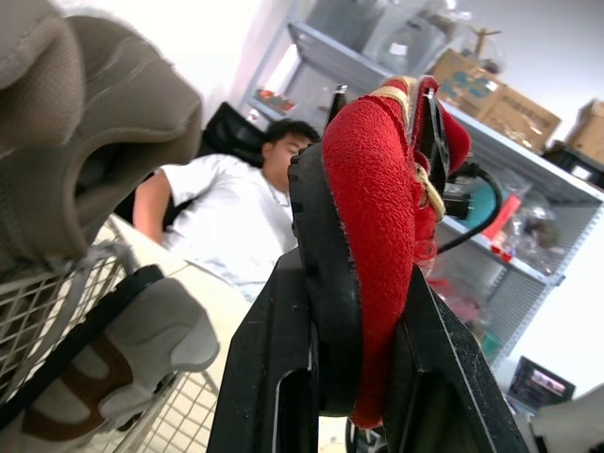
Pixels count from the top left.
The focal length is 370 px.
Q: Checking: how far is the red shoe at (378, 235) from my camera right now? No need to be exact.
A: Roughly 6 cm
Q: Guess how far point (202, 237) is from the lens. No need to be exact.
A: Roughly 103 cm
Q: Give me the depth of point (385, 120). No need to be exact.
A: Roughly 8 cm
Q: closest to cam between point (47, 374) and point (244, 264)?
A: Point (47, 374)
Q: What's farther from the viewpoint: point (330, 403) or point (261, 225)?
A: Point (261, 225)
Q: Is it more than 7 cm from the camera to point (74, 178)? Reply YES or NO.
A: YES
